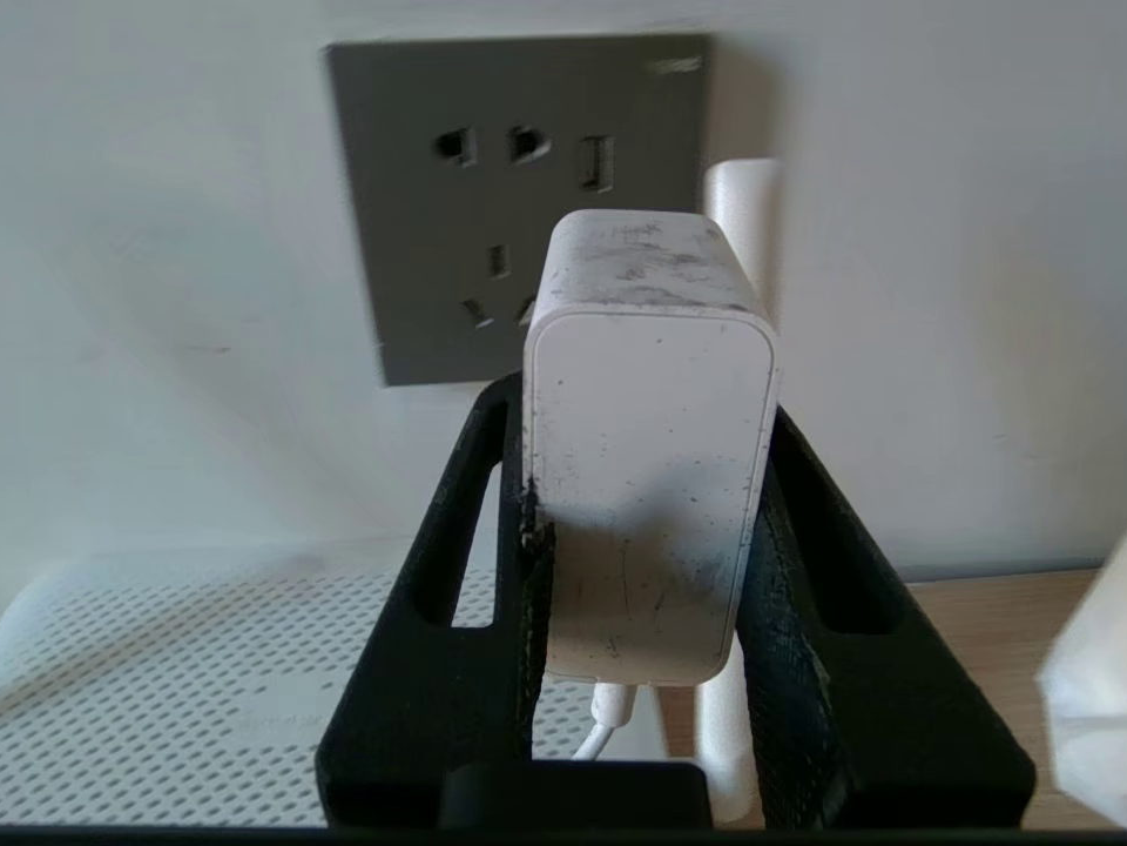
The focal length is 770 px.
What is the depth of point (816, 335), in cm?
24.5
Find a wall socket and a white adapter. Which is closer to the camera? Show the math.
Wall socket: pixel (505, 133), depth ≈ 18.7 cm
White adapter: pixel (650, 366), depth ≈ 8.8 cm
Compare the depths: 8.8 < 18.7
Answer: white adapter
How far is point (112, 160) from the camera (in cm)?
18.9
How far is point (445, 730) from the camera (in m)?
0.068
